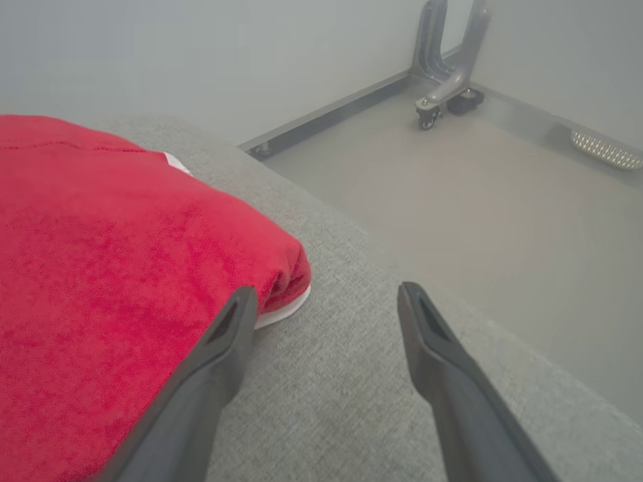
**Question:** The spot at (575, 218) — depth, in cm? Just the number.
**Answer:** 75.2

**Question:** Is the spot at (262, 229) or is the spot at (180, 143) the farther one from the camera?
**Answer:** spot at (180, 143)

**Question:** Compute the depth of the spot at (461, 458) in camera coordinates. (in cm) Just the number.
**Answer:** 6.0

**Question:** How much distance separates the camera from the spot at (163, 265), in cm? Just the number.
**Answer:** 10.7

